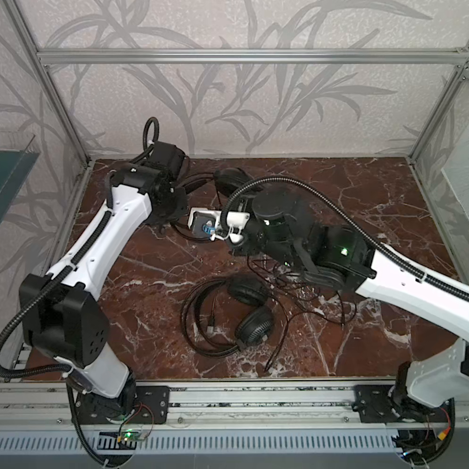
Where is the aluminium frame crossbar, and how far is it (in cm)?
(47, 58), 95.6 cm
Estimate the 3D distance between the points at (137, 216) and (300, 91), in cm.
73.0
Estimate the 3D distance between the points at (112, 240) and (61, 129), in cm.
79.0
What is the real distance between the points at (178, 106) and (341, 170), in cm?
59.6
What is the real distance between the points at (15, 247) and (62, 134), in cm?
40.4
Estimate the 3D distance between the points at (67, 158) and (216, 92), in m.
0.563
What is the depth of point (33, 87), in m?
0.984
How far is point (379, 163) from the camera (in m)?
1.231
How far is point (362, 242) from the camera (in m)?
0.459
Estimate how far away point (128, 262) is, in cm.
98.0
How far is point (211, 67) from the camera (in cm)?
101.8
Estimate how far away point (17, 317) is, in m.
0.402
